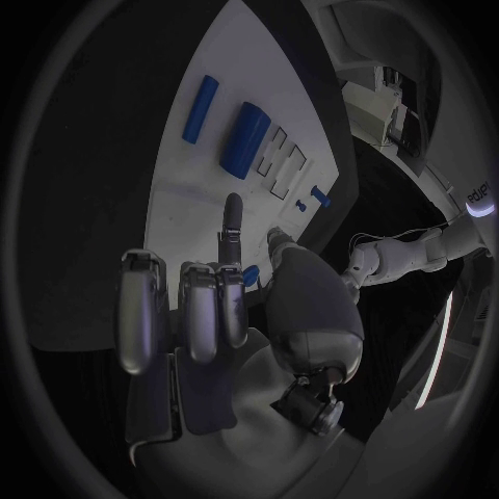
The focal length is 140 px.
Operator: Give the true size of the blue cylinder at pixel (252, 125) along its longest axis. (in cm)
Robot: Approx. 5.9cm.
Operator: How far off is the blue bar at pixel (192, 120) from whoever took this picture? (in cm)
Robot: Approx. 9.8cm.
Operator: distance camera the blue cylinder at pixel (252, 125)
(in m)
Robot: Approx. 0.115m.
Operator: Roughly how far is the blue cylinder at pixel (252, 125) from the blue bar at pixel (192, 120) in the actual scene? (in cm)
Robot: Approx. 5.5cm.
